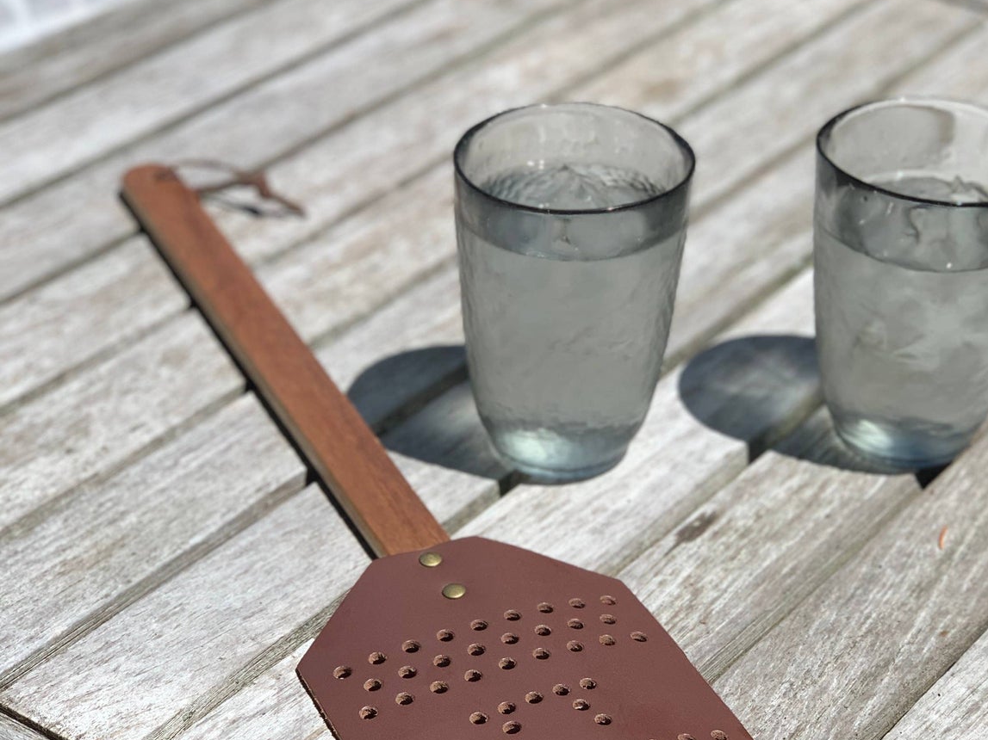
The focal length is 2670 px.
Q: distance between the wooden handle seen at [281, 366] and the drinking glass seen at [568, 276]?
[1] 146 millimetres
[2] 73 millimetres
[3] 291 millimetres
[1] 146 millimetres
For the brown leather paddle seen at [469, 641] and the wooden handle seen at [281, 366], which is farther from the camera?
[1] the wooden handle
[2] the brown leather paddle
[1] the wooden handle
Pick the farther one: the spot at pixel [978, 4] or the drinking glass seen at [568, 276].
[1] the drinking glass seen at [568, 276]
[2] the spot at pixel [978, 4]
[2] the spot at pixel [978, 4]
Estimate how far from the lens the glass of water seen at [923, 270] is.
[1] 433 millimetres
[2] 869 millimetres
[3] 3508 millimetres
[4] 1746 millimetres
[2] 869 millimetres
